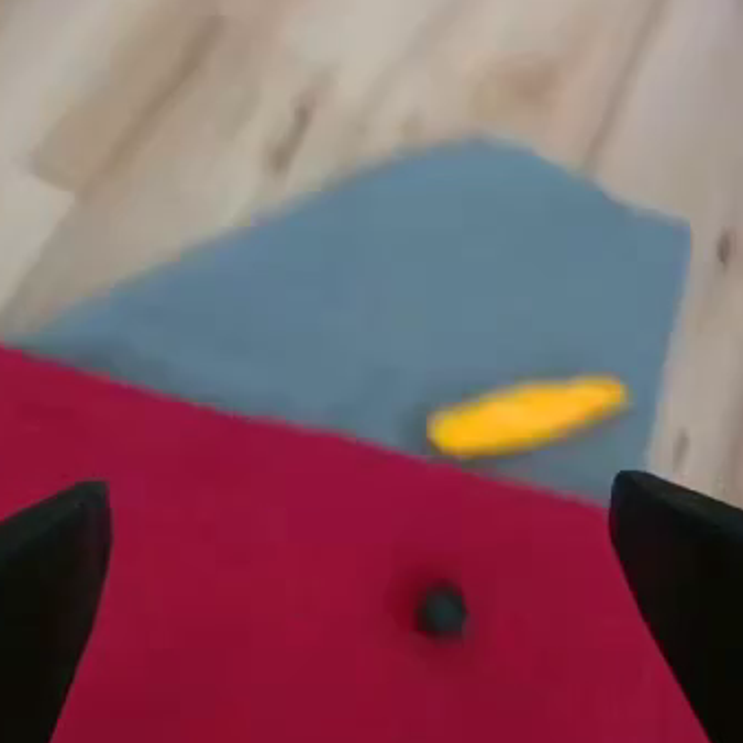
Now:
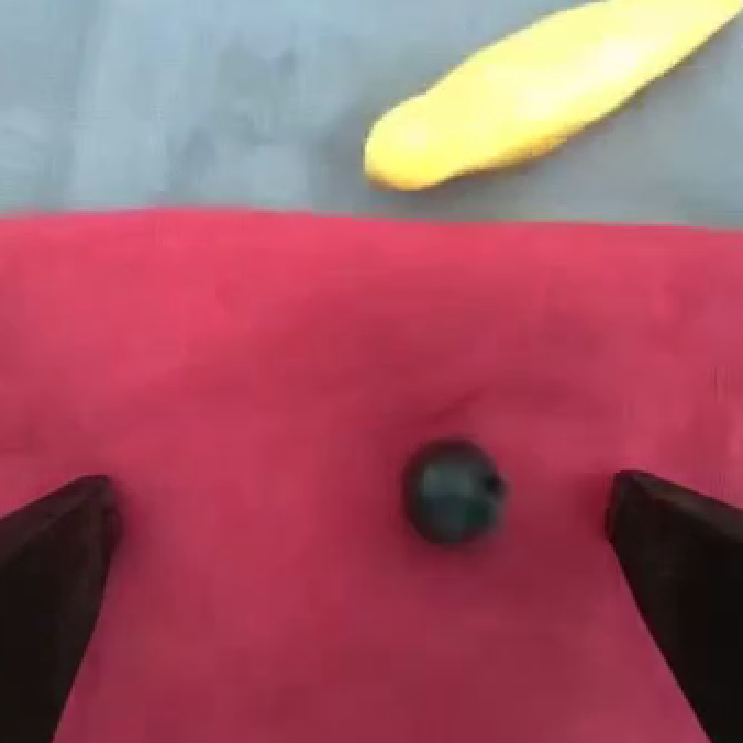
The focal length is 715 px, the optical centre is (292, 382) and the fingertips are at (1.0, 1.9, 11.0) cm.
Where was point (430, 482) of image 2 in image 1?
[433, 602]
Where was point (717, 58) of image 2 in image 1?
[612, 423]
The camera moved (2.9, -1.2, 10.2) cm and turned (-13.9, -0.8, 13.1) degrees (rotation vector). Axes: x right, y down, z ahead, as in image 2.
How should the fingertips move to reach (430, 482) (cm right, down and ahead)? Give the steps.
Match in image 1: (433, 602)
Lens distortion: small
Corrected for the turn = (433, 602) rotated by (13.9, 0.8, -13.1) degrees = (463, 387)
Parallax in y = 387 − 482 = -95 px
Pixels from centre = 387 − 382 = 5 px
Depth = (focal length × move down − pixels from centre × move ahead) ÷ parallax = (715 × (-1.2) − 5 × 10.2) ÷ (-95) = (-858 − 51) ÷ (-95) = -909 ÷ (-95) = 9.6 cm
Right of the camera = (x − centre x) × depth ÷ focal length = (430 − 292) × 9.6 ÷ 715 = 1.9 cm
Down from the camera = (y − centre y) × depth ÷ focal length = (482 − 382) × 9.6 ÷ 715 = 1.3 cm
From the fingertips = (right, down, depth) − fingertips = (1.9, 1.3, 9.6) − (1.0, 1.9, 11.0) = (0.9, -0.6, -1.4) cm
Between the fingers? maybe
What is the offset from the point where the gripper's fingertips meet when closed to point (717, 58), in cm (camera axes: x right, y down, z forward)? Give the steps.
Match in image 1: (612, 423)
Lens distortion: small
Corrected for the turn = (612, 423) rotated by (13.9, 0.8, -13.1) degrees = (614, 171)
Parallax in y = 171 − 58 = 113 px
Pixels from centre = 171 − 382 = -211 px
Depth = (focal length × move down − pixels from centre × move ahead) ÷ parallax = (715 × (-1.2) − (-211) × 10.2) ÷ 113 = (-858 − (-2152.2)) ÷ 113 = 1294.2 ÷ 113 = 11.5 cm
Right of the camera ≈ 7.0 cm
Down from the camera ≈ -5.3 cm
From the fingertips = (right, down, depth) − fingertips = (7.0, -5.3, 11.5) − (1.0, 1.9, 11.0) = (6.0, -7.2, 0.5) cm
Between the fingers? no
